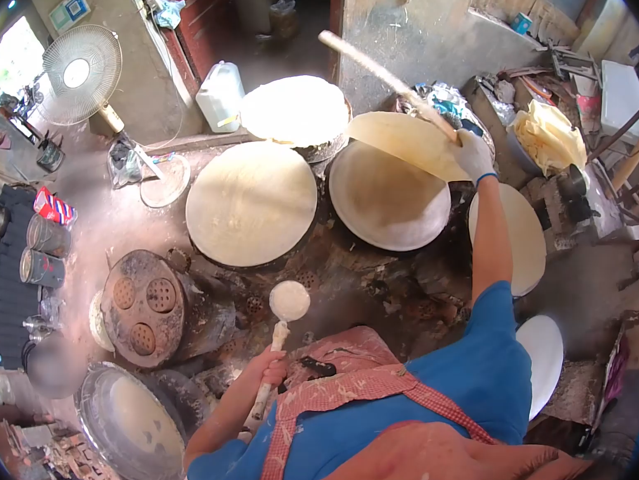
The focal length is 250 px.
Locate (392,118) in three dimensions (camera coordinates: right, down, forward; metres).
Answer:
(0.161, -0.267, 0.496)

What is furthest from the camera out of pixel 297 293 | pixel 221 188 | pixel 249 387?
pixel 221 188

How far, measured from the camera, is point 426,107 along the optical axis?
0.412 metres

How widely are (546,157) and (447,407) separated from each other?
1.180m

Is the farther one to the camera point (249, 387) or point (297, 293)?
point (297, 293)

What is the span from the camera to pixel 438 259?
2.976 ft

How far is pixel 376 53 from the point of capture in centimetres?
110.9

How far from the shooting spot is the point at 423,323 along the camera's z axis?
128.7cm

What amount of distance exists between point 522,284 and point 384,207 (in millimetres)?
553

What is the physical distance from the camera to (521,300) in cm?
109.8

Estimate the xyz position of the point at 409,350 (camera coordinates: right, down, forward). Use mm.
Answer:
(526, 644, 1321)

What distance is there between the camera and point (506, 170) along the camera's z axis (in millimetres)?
1116

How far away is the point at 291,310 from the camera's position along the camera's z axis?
584mm

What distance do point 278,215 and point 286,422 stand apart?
0.517m

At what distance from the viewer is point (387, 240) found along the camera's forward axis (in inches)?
26.10

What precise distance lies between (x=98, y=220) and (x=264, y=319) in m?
1.736

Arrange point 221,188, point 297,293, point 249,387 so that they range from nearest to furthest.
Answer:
point 249,387 → point 297,293 → point 221,188

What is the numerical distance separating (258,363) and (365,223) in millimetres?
437

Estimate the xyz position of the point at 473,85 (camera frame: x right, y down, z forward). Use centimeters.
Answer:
(100.1, -100.4, 119.4)

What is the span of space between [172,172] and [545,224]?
92.03 inches

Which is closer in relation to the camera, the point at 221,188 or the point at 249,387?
the point at 249,387

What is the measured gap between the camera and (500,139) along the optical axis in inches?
42.93
